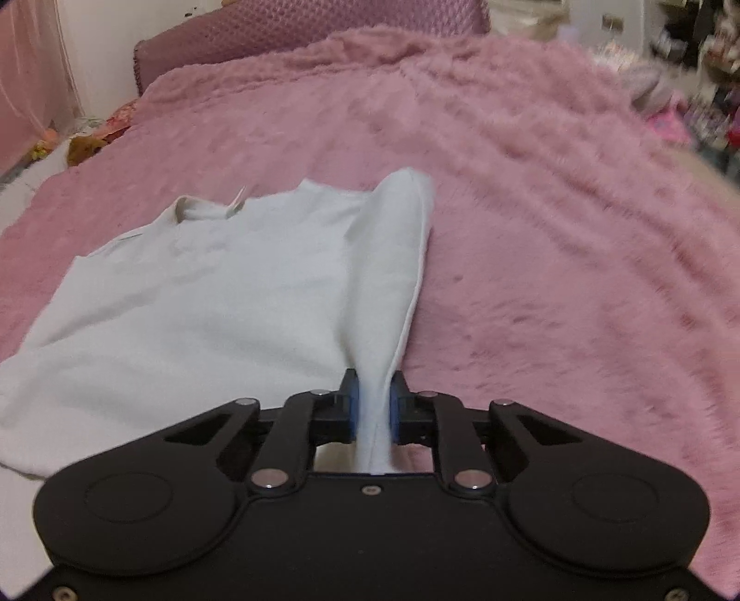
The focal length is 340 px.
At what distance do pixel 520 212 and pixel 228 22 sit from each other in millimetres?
1777

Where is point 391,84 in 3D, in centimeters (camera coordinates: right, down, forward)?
(4.4, -51.0, 71.4)

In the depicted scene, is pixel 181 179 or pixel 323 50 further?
pixel 323 50

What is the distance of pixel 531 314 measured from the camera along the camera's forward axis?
7.49 inches

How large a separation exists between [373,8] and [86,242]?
149.4 centimetres

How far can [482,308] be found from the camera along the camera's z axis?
0.201 meters

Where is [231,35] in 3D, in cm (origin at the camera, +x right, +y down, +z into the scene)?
(-68.6, -127.8, 120.7)

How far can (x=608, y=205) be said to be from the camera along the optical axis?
25.2 cm

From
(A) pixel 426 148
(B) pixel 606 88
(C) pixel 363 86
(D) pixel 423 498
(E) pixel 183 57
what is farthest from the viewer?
(E) pixel 183 57

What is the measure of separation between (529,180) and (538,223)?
0.245ft

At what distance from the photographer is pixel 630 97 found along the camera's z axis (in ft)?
1.658

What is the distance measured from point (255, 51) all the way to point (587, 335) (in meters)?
1.741

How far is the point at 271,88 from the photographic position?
897 millimetres

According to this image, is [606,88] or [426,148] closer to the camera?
[426,148]

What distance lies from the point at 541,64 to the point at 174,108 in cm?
133.1

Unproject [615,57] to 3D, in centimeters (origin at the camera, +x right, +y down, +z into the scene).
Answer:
(59.6, -59.6, 52.8)

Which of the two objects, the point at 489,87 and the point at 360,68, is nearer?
the point at 489,87

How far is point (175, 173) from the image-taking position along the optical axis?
0.453 m

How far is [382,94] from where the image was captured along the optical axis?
62.9cm

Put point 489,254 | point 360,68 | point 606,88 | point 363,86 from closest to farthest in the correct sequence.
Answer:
1. point 489,254
2. point 606,88
3. point 363,86
4. point 360,68

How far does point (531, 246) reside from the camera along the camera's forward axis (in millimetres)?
231

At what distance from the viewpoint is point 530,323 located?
18.6 cm

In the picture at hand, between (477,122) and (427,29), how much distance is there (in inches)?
47.85
